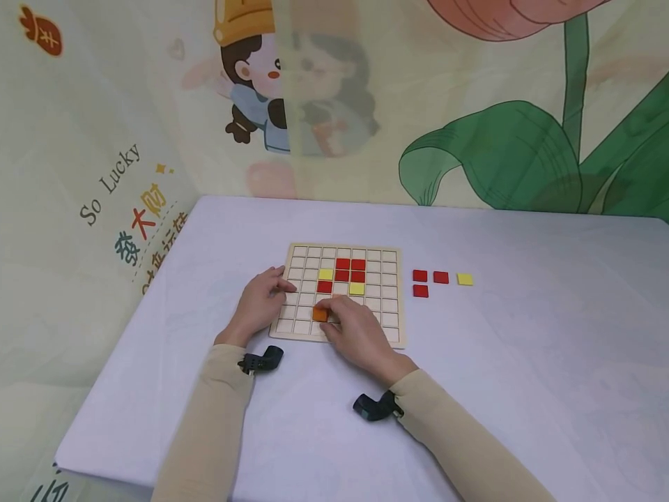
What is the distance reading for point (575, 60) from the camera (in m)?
0.466

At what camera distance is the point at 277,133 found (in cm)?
60.7

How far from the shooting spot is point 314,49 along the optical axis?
0.469 metres

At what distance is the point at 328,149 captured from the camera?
0.614 m

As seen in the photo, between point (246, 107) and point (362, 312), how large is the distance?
438 mm

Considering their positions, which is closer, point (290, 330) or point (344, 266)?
point (290, 330)

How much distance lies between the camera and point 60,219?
0.429m

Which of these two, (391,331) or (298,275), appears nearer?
(391,331)

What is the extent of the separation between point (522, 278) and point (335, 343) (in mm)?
368

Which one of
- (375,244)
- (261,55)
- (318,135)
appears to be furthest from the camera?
(375,244)

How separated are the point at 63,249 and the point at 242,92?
38.8 centimetres

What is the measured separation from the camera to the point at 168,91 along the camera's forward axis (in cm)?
54.4

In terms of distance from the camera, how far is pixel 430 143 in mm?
605

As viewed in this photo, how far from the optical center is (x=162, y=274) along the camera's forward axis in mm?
625

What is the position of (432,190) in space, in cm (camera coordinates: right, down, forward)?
(20.4, -14.1, 69.9)

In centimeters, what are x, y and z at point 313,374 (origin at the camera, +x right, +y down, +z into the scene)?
(-3.2, 20.9, 49.9)

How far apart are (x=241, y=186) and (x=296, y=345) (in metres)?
0.426

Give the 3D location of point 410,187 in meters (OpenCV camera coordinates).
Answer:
(0.158, -0.147, 0.698)

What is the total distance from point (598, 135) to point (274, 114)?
539mm

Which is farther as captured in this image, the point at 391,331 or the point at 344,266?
the point at 344,266

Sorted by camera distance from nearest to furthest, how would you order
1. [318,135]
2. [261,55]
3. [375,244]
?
[261,55]
[318,135]
[375,244]

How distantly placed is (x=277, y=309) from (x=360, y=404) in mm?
196

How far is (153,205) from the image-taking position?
0.650 metres
